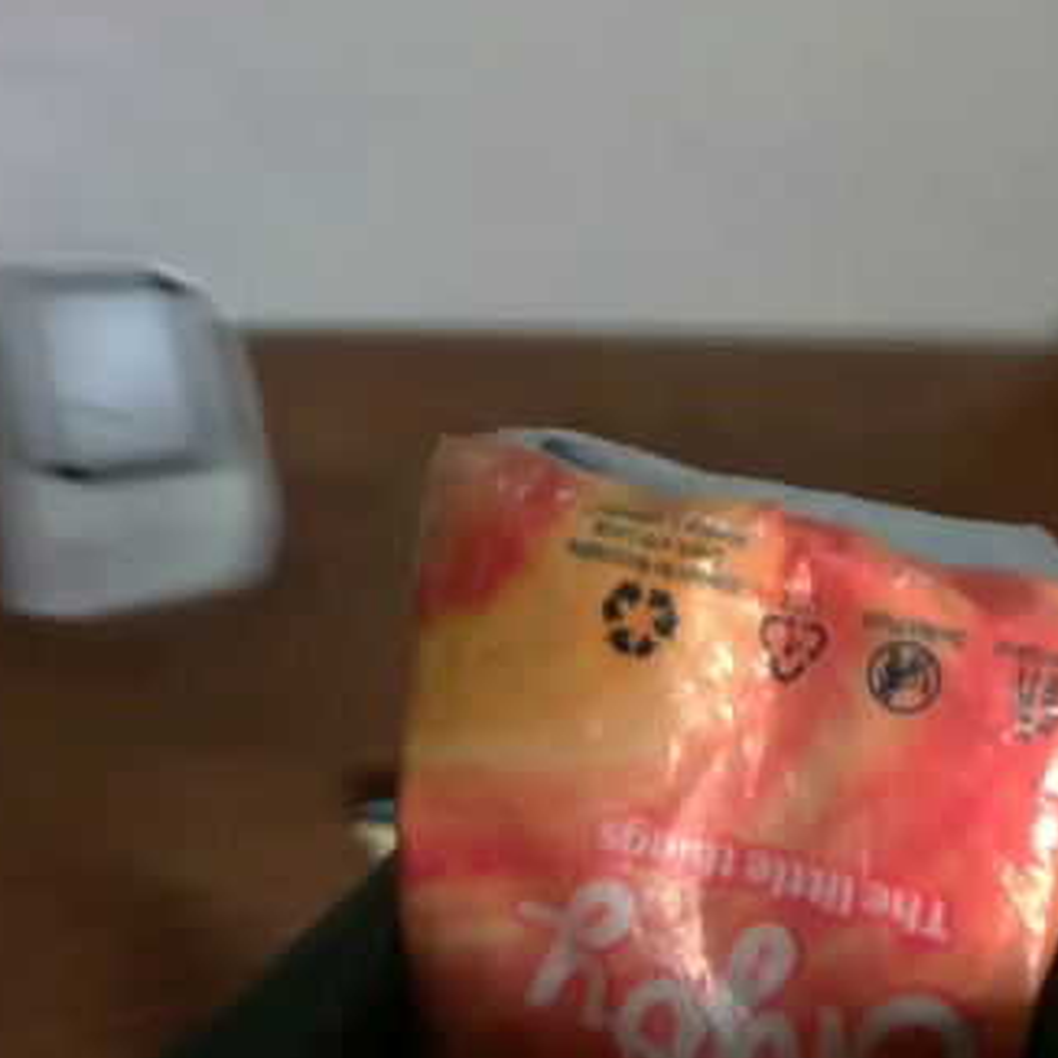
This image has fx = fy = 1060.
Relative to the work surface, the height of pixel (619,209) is 99mm.
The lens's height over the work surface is 432mm.
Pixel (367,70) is 160mm above the work surface.
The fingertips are 347mm off the work surface.
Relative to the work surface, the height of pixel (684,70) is 189mm.
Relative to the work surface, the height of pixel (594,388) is 0mm.
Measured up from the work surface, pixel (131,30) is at 161mm.
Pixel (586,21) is 203mm above the work surface.
